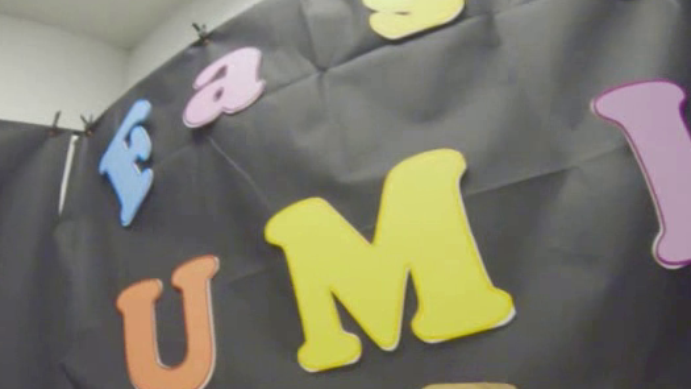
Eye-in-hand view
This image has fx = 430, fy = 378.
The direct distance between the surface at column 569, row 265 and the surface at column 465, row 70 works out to 40.8 cm.
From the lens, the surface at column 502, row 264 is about 56.4 cm away.
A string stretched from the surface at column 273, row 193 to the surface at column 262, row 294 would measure 21.0 cm.
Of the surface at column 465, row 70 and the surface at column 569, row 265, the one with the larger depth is the surface at column 465, row 70.
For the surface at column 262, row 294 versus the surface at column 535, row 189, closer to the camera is the surface at column 535, row 189.
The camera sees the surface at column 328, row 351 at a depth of 63.5 cm.
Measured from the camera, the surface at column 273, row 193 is 79.9 cm away.
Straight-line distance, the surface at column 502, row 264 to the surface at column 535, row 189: 13.3 cm.
